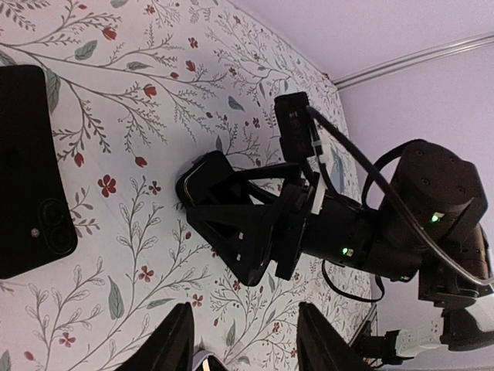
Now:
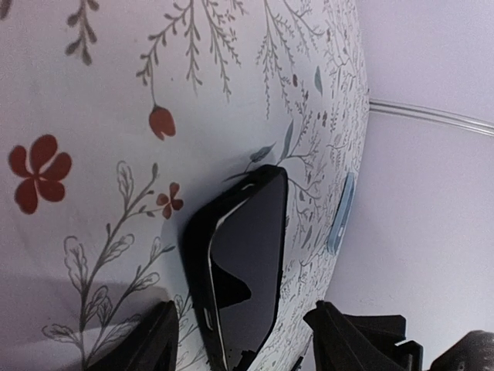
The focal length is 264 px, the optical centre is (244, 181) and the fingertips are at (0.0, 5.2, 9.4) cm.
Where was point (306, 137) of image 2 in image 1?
[238, 139]
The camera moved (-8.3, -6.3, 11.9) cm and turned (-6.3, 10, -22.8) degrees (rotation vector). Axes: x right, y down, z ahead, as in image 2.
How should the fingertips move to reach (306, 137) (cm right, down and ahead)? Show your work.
Same point in image 1: (238, 139)
Lens distortion: small
Corrected for the turn = (238, 139) rotated by (6.3, -10, 22.8) degrees = (215, 100)
Shift in x = 215 - 306 = -91 px
Pixels from centre = 215 - 244 = -29 px
Depth = (focal length · move right - pixels from centre · move ahead) / shift = (264 · (-8.3) - (-29) · 11.9) / (-91) = (-2191.2 - (-345.1)) / (-91) = -1846.1 / (-91) = 20.3 cm
Right of the camera ≈ 4.9 cm
Down from the camera ≈ -3.5 cm
Offset = (right, down, depth) - fingertips = (4.9, -3.5, 20.3) - (0.0, 5.2, 9.4) = (4.9, -8.7, 10.9) cm
If I closed now, would that point be between the fingertips? no
